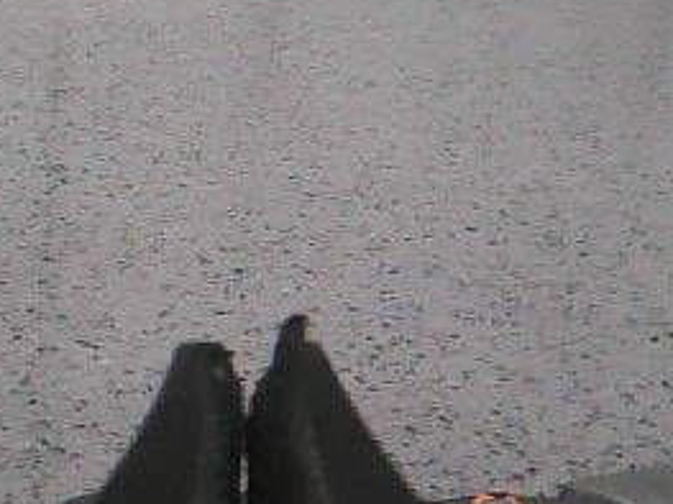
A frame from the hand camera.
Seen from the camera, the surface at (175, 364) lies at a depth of 107 mm.
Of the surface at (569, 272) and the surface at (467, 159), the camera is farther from the surface at (467, 159).
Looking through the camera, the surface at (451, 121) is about 436 mm away.
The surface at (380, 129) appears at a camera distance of 427 mm.
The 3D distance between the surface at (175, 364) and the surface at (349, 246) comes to 246 mm.
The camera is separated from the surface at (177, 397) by 101 mm.
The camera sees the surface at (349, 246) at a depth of 352 mm.
